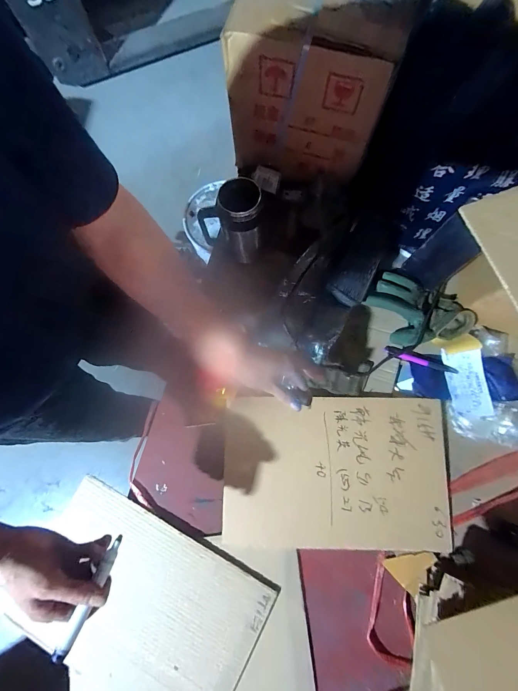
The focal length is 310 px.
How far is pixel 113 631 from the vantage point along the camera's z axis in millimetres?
496

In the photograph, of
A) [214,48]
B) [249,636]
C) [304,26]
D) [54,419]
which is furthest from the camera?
[214,48]

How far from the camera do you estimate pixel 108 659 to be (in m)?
0.485

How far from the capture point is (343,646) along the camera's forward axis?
1.587 feet

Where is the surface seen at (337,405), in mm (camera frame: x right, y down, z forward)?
(141, 108, 550)

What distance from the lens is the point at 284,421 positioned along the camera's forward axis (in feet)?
1.797

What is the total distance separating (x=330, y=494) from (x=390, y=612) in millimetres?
193

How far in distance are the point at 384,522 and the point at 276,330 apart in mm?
375

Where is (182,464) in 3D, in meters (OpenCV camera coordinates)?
(-0.140, 0.215, 0.559)

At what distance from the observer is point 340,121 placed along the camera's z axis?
523 mm

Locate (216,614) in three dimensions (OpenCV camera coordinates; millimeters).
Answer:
(-68, 433, 497)

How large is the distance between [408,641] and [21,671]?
1.630m

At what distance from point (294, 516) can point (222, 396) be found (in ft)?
0.783

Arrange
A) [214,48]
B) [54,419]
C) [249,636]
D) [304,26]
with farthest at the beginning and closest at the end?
1. [214,48]
2. [54,419]
3. [249,636]
4. [304,26]

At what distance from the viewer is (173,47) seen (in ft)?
5.848

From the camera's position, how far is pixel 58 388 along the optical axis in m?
0.542

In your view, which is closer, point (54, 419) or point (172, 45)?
point (54, 419)

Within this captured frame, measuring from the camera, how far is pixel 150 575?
0.513 metres

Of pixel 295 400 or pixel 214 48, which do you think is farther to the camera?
pixel 214 48

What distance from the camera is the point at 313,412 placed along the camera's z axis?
549mm

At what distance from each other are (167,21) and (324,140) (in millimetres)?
1983

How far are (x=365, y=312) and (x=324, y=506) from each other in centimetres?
36.0
